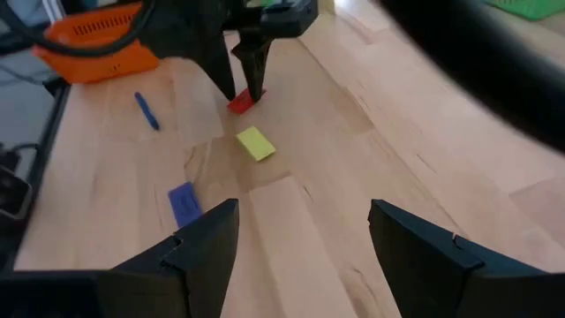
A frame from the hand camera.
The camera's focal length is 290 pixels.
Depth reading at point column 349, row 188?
~234 millimeters.
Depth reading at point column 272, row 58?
~384 millimeters.
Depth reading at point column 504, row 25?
~354 millimeters.
